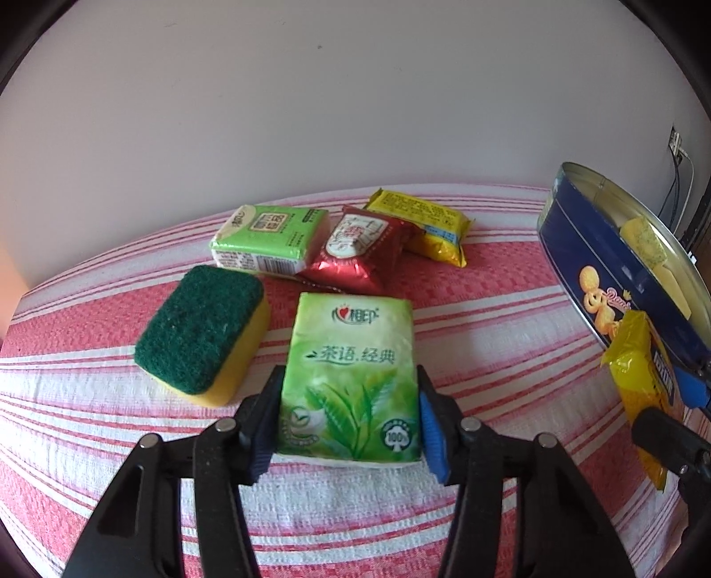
Input: In this image, is the green tissue pack located at (351, 378) over 5 cm away from the camera?
Output: yes
Input: 20 cm — is the cloth located at (488, 320) closer than that to the camera?
Output: yes
Input: Could you estimate how far the sponge located at (200, 333) is from the camera, in cm? Just the number.
Output: 10.8
Input: Range to the spot at (129, 364), in cm? Just the number.
Output: 12.6
